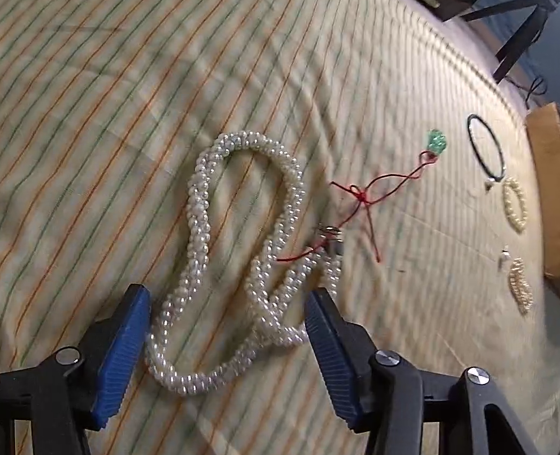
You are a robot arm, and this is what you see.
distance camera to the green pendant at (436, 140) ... 231 millimeters
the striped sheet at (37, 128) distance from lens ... 106 millimeters
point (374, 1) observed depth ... 252 millimeters
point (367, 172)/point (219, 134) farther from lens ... Point (367, 172)
